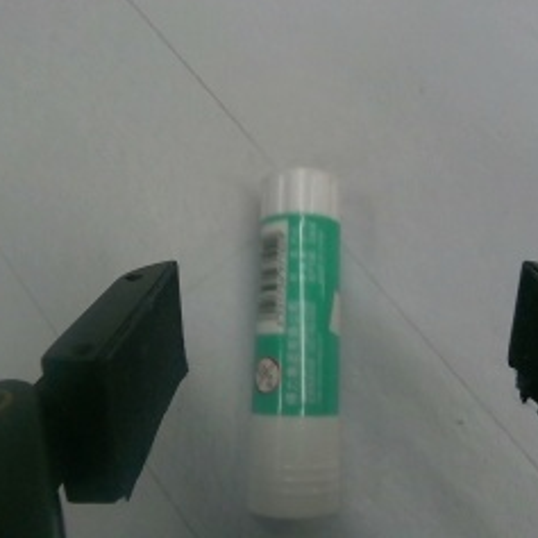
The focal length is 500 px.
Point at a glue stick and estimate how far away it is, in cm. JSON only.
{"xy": [296, 430], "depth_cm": 13.1}
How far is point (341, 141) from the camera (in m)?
0.176
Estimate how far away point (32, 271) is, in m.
0.166
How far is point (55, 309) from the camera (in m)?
0.163
